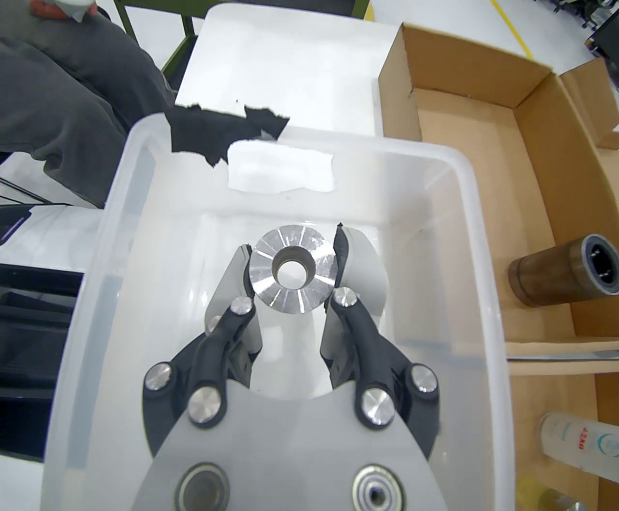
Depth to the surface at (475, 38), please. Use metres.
1.551

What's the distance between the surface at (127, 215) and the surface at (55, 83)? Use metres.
0.427

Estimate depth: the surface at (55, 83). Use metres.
0.318

